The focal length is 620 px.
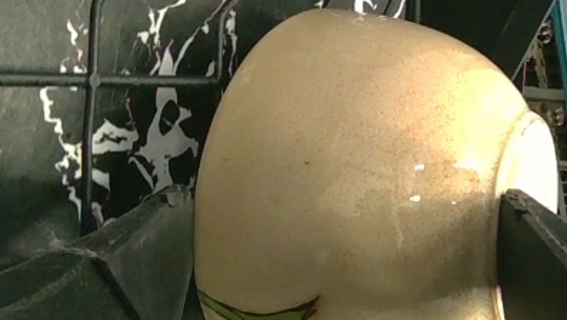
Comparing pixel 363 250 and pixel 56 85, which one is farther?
pixel 56 85

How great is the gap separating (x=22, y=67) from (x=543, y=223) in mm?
118

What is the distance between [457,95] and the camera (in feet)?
0.433

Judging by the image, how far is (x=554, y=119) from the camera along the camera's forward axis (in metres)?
0.393

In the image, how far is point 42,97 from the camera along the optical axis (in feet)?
0.505

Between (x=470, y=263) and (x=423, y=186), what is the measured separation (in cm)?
3.4

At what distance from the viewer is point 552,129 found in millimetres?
405

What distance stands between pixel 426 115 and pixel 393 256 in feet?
0.100

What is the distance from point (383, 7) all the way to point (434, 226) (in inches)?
6.46

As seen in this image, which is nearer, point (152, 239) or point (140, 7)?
point (152, 239)

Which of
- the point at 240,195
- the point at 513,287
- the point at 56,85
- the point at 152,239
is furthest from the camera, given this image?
the point at 56,85

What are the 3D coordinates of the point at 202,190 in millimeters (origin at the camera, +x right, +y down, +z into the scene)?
(-17, 7, 140)

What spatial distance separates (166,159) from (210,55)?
34mm

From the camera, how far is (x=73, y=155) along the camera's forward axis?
162mm

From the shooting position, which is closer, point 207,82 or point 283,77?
point 283,77

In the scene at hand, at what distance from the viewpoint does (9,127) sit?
0.489ft

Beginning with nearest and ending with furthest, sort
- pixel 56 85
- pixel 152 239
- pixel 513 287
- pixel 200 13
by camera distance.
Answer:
pixel 513 287 → pixel 152 239 → pixel 56 85 → pixel 200 13

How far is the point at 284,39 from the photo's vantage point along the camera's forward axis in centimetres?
14.7

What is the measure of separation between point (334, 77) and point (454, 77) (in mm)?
27

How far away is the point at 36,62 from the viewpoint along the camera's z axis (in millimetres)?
152

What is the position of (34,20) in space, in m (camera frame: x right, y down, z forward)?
(-0.056, -0.032, 0.150)

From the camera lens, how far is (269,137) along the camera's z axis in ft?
0.435

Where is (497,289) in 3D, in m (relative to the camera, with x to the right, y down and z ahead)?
(0.029, 0.018, 0.082)
